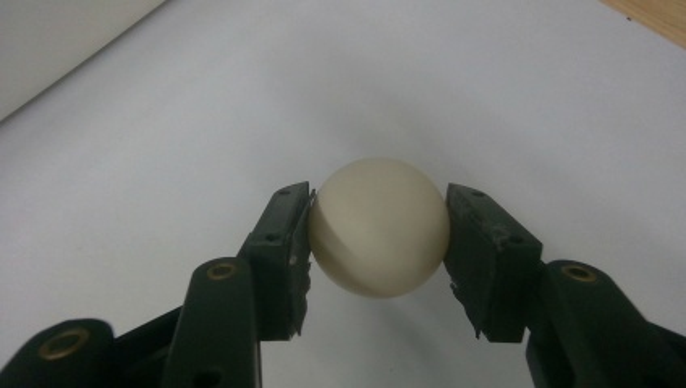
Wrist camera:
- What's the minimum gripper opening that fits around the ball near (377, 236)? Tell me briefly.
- Best guess: 3.7 cm.
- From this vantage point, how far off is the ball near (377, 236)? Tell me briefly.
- About 8.9 cm.
